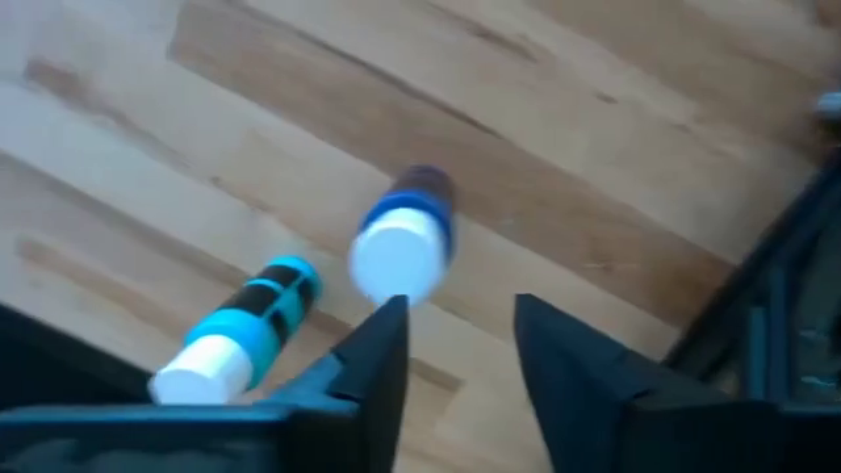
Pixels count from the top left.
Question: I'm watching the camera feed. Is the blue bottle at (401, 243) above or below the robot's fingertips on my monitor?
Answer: above

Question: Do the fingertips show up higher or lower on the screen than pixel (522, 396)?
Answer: higher

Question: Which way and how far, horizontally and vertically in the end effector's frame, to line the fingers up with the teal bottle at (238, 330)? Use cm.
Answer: 8.5cm to the left, 3.6cm down

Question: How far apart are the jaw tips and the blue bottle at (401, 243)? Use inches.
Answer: around 1.1in

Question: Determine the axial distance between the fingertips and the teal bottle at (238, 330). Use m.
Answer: around 0.045m

